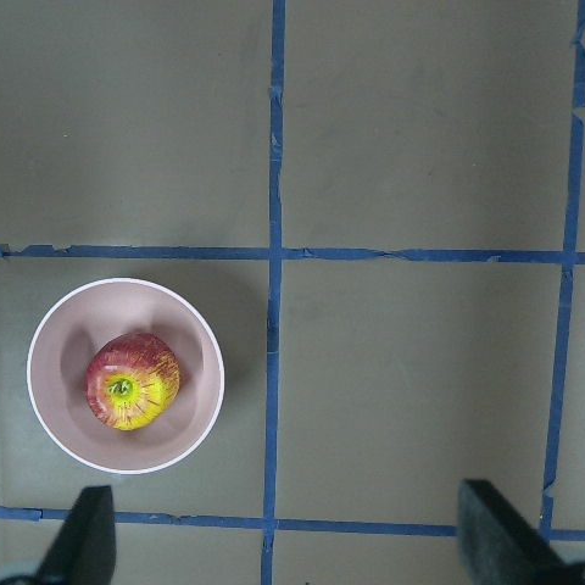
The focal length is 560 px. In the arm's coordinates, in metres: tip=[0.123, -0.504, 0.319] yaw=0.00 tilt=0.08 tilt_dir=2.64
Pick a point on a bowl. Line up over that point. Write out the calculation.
Bowl: at (194, 365)
Where the gripper would land: (283, 340)
Error right in the picture ≈ -0.076 m
Error up in the picture ≈ -0.020 m
Picture right, in the arm's axes = (cos(yaw), sin(yaw)) = (cos(0.00), sin(0.00)) = (1.000, 0.000)
Picture up, in the arm's axes = (-sin(yaw), cos(yaw)) = (0.000, 1.000)
Move = error right × picture right + error up × picture up = -0.076 × (1.000, 0.000) + (-0.020) × (0.000, 1.000) = (-0.076, -0.020) m
Target = tip + move = (0.123, -0.504) + (-0.076, -0.020) = (0.047, -0.524) m
Length of the move = √((-0.076)² + (-0.020)²) = 0.079 m
Lined up to begin with (within 0.02 m)? 0.079 ≥ 0.02, so no
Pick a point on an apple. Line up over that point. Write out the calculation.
Apple: at (133, 382)
Where the gripper would land: (283, 340)
Error right in the picture ≈ -0.110 m
Error up in the picture ≈ -0.019 m
Picture right, in the arm's axes = (cos(yaw), sin(yaw)) = (cos(0.00), sin(0.00)) = (1.000, 0.000)
Picture up, in the arm's axes = (-sin(yaw), cos(yaw)) = (0.000, 1.000)
Move = error right × picture right + error up × picture up = -0.110 × (1.000, 0.000) + (-0.019) × (0.000, 1.000) = (-0.110, -0.019) m
Target = tip + move = (0.123, -0.504) + (-0.110, -0.019) = (0.013, -0.523) m
Length of the move = √((-0.110)² + (-0.019)²) = 0.112 m
Lined up to begin with (within 0.02 m)? 0.112 ≥ 0.02, so no
